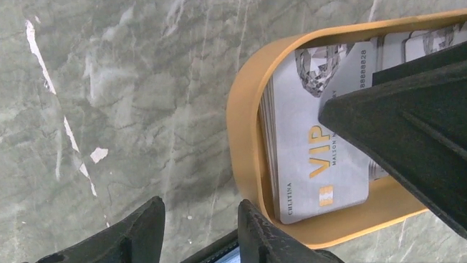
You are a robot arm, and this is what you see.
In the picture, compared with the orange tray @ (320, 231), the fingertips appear higher.
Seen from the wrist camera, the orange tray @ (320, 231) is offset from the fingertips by 6.2 cm to the right.
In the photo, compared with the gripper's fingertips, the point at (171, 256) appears lower.
